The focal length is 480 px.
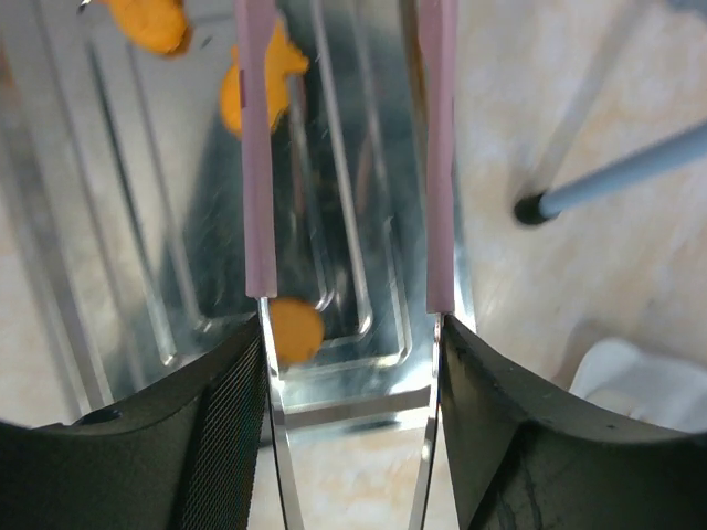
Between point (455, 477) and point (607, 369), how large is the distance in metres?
0.23

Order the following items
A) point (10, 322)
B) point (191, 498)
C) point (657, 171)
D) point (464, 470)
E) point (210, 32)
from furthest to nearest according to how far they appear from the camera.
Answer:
point (10, 322)
point (210, 32)
point (657, 171)
point (464, 470)
point (191, 498)

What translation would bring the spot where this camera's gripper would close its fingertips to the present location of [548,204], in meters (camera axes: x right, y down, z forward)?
(0.108, -0.053, 0.115)

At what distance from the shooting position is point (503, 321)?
12.25 inches

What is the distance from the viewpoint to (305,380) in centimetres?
31.2

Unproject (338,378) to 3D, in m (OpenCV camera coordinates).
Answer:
(-0.010, 0.074, 0.312)

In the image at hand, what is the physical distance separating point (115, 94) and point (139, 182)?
51 mm

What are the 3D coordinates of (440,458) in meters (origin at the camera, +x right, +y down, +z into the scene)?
(0.060, 0.135, 0.330)

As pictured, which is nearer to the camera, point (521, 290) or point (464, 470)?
point (464, 470)

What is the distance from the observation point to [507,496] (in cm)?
8.1

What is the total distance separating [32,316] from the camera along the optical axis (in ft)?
0.97

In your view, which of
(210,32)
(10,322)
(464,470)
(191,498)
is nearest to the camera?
(191,498)

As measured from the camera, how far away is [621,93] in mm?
285

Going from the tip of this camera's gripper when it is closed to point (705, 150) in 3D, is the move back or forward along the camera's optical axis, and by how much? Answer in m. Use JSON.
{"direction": "forward", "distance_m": 0.029}

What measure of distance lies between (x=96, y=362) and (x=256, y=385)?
0.760ft

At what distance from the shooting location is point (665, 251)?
30.7 centimetres

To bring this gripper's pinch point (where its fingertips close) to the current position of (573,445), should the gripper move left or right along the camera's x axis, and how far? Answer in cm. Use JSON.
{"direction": "right", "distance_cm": 2.7}

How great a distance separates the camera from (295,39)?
0.885 feet

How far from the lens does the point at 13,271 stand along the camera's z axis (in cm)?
28.8

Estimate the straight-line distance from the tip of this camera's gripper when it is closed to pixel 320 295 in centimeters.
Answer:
15.3

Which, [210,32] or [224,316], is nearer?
[210,32]

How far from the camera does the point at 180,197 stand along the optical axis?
0.28 m

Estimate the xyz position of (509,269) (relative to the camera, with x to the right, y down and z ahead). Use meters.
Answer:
(0.100, 0.003, 0.304)

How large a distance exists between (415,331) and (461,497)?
196mm

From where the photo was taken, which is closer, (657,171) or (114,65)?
(657,171)

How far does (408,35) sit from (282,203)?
0.12 m

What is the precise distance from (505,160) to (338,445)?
0.707ft
